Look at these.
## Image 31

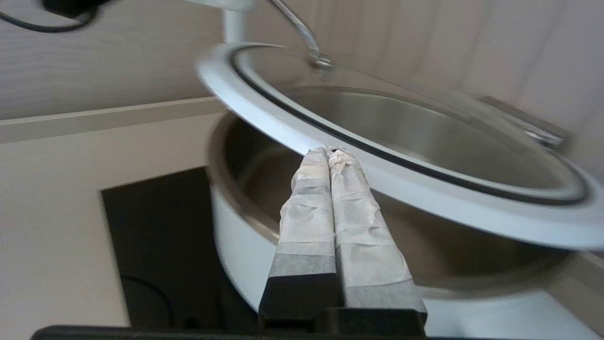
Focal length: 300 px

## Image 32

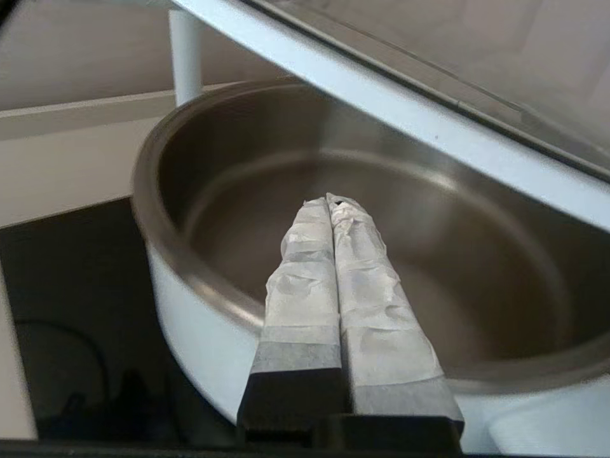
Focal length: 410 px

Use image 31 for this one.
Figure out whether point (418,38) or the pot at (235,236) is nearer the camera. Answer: pot at (235,236)
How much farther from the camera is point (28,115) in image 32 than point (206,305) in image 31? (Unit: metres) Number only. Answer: 0.201
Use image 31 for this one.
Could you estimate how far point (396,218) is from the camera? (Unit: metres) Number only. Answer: 0.361
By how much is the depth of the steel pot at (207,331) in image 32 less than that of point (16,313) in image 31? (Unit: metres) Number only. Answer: 0.043
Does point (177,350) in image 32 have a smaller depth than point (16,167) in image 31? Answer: Yes.
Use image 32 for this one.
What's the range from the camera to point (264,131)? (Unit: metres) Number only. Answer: 0.359
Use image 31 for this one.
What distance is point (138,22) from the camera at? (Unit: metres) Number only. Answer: 0.486
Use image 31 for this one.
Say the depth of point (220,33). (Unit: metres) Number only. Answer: 0.563
